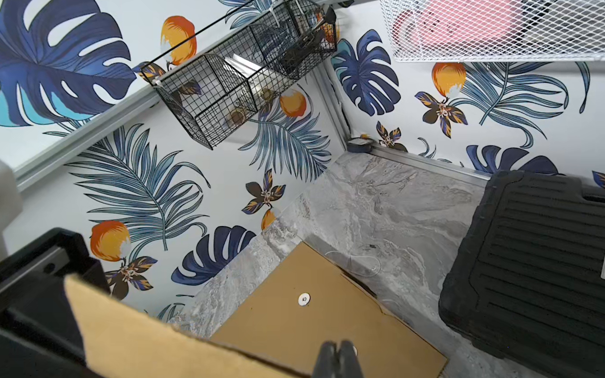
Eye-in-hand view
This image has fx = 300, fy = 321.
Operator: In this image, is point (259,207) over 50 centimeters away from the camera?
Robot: Yes
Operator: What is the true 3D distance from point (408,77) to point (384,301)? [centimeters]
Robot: 43.8
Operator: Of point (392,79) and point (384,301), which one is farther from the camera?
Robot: point (392,79)
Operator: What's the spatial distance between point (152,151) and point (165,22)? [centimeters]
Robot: 24.1
